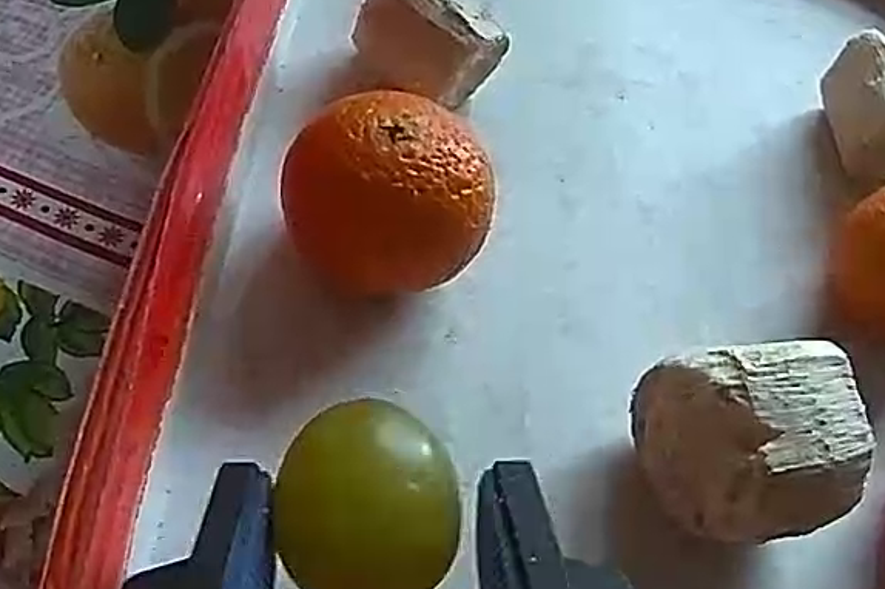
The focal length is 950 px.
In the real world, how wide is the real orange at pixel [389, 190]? ~3.5 centimeters
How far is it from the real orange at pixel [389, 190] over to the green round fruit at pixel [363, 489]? ~5.5 centimeters
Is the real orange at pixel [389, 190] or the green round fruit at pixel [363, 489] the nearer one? the green round fruit
